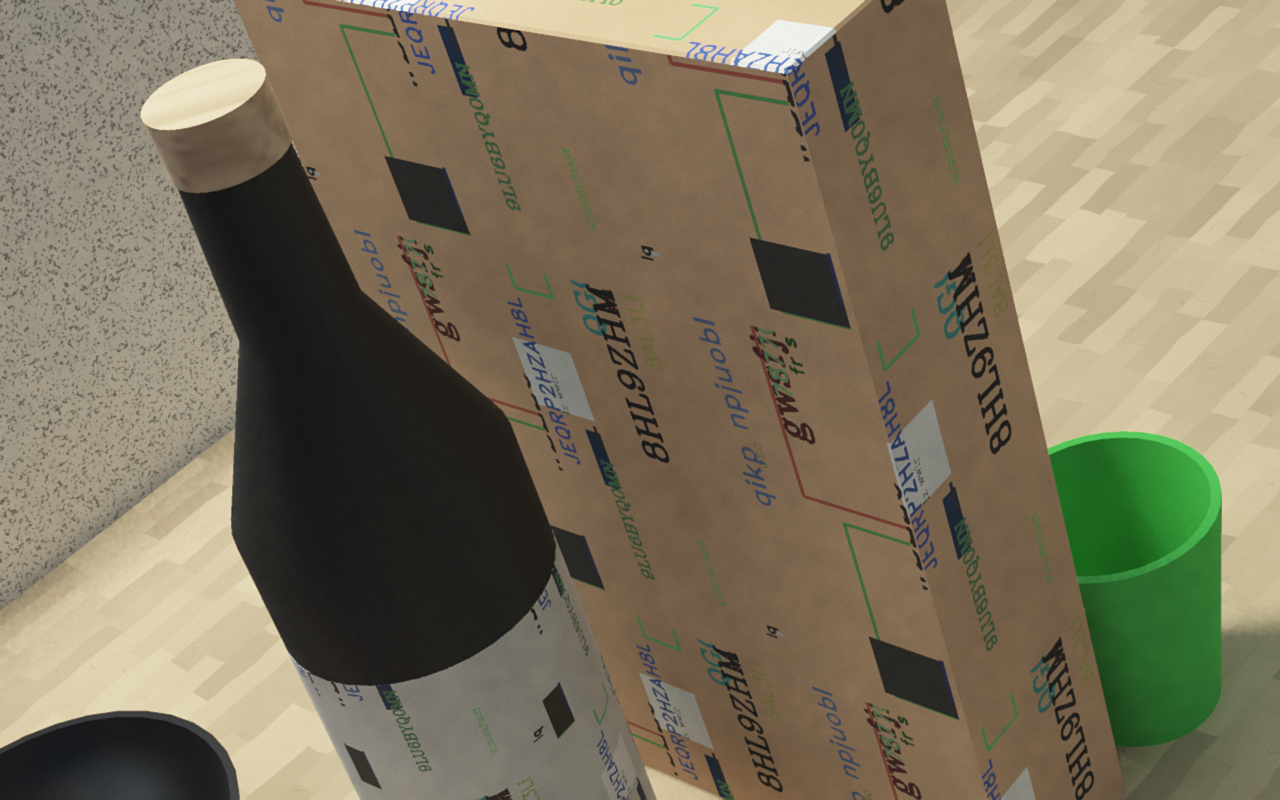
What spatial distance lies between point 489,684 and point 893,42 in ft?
0.63

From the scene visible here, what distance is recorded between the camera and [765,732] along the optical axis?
70.7 cm

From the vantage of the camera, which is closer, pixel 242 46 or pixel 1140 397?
pixel 1140 397

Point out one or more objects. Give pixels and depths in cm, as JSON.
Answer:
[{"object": "cup", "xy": [1157, 602], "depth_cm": 67.7}]

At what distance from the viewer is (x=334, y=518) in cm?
57.8

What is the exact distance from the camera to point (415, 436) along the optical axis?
0.58 m

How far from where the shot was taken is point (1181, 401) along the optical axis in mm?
844

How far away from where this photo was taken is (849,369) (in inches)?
22.47

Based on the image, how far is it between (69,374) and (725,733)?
34.6 cm

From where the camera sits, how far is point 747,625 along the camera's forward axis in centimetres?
67.6

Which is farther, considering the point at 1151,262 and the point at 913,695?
the point at 1151,262

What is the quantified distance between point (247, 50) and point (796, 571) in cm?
41.8

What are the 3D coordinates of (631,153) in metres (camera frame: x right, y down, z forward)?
(-0.002, -0.059, 0.575)

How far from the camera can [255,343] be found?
0.57m

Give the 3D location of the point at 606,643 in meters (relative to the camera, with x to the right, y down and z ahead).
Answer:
(-0.010, 0.075, 0.738)

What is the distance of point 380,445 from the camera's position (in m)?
0.58

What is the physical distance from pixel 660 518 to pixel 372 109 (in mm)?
138
